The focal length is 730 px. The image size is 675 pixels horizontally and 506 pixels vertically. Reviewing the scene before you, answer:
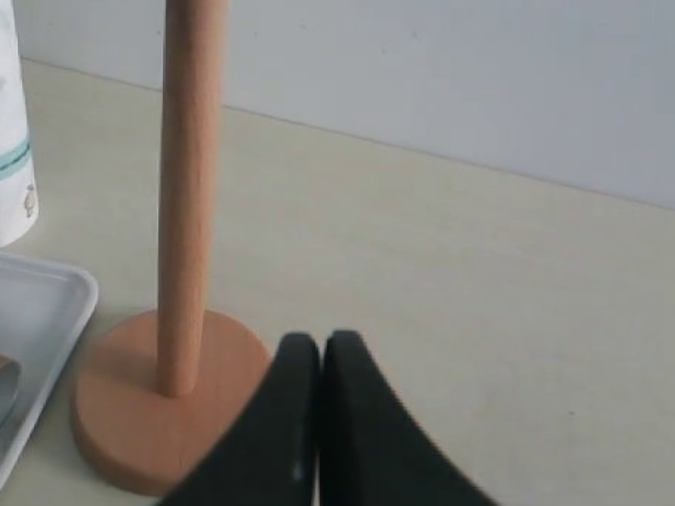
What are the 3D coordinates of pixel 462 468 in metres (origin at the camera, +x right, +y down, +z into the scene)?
(0.079, 0.135, 0.476)

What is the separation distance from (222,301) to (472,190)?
11.19 inches

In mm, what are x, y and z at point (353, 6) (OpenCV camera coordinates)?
(14, -225, 650)

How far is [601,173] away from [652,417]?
0.268 metres

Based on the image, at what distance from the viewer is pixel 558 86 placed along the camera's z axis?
0.662 metres

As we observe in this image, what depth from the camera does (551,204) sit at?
0.707m

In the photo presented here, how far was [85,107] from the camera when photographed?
2.343 ft

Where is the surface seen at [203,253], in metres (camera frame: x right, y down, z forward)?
(-0.070, 0.000, 0.381)

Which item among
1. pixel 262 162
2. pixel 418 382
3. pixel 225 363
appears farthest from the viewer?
pixel 262 162

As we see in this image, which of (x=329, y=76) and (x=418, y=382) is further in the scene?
(x=329, y=76)

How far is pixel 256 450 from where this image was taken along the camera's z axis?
0.083 m

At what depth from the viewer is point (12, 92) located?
0.500 m

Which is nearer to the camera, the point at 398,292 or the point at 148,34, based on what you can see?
the point at 398,292

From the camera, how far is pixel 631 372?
559mm

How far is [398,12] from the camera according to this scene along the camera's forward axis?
25.38 inches

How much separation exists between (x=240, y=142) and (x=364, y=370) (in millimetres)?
626

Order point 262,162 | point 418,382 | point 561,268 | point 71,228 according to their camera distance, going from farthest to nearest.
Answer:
1. point 262,162
2. point 561,268
3. point 71,228
4. point 418,382

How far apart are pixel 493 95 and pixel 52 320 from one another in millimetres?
431

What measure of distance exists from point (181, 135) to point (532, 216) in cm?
44.5

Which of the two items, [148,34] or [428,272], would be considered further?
[148,34]

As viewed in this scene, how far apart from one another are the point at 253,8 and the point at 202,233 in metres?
0.374

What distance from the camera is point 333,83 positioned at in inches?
27.80

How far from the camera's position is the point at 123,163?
0.657m
